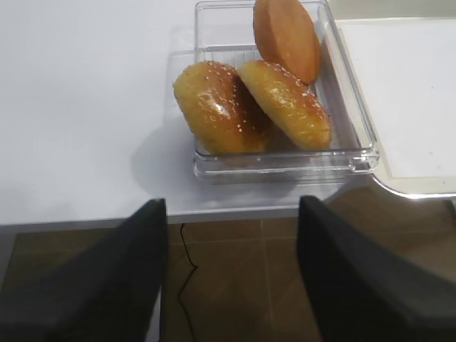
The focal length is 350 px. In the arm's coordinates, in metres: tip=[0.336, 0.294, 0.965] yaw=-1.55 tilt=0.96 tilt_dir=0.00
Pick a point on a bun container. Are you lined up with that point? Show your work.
Bun container: at (207, 154)
Where the gripper would land if lowered straight down: (222, 312)
Error right in the image: about -0.012 m
Error up in the image: about 0.101 m
Image right, in the arm's axes = (cos(yaw), sin(yaw)) = (cos(-1.55), sin(-1.55)) = (0.021, -1.000)
Image up, in the arm's axes = (-sin(yaw), cos(yaw)) = (1.000, 0.021)
Move = error right * image right + error up * image up = -0.012 * (0.021, -1.000) + 0.101 * (1.000, 0.021) = (0.101, 0.014) m
New position = tip + move = (0.336, 0.294) + (0.101, 0.014) = (0.437, 0.308) m
Distance to move = sqrt(0.101^2 + 0.014^2) = 0.102 m
Lined up (within 0.02 m)? 0.102 >= 0.02, so no
